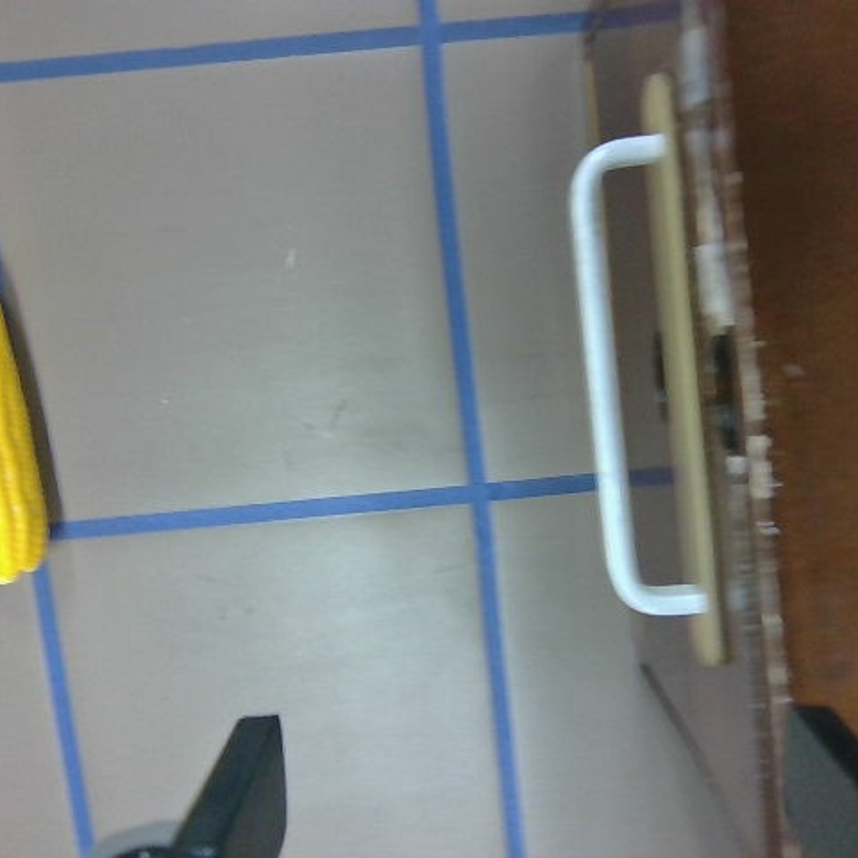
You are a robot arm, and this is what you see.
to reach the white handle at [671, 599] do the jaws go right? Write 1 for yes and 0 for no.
1
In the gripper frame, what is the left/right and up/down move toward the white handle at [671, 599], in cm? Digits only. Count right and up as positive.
6.7, -2.6
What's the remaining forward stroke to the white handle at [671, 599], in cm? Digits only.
16.0
